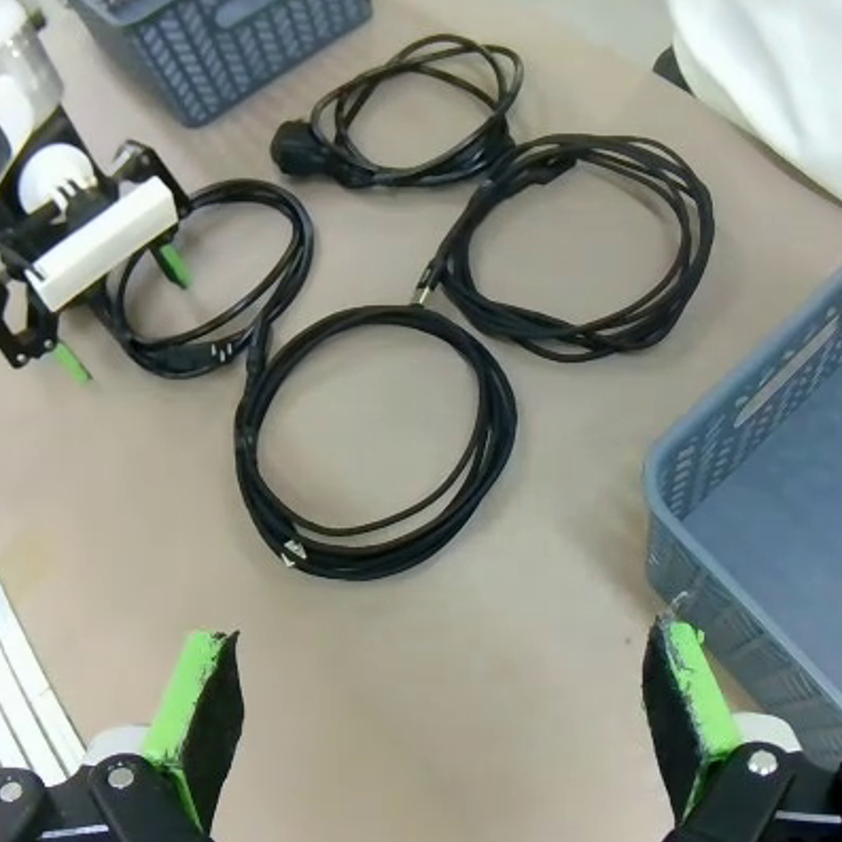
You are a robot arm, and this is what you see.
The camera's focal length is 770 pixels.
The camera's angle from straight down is 27°.
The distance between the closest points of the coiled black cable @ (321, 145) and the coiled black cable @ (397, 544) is 97 millimeters.
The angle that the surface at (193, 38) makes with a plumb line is 3°.
